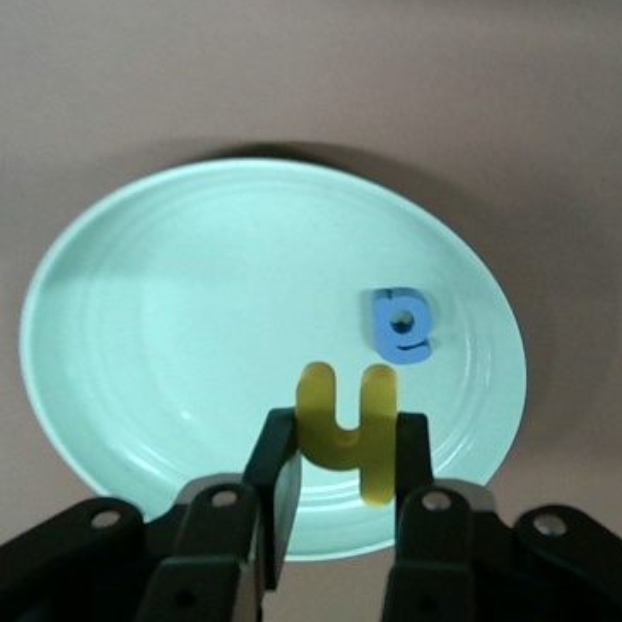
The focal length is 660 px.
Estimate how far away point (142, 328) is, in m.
0.278
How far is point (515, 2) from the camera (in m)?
0.225
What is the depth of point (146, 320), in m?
0.276
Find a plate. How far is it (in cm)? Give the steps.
Pixel: (180, 310)
Opposite edges: (20, 355), (508, 305)
Size in pixels = sqrt((508 - 20)^2 + (355 - 305)^2) = 491 px
Actual size: about 19.0 cm
Depth = focal length * actual size / size in pixels = 660 * 19.0 / 491 = 25.5 cm
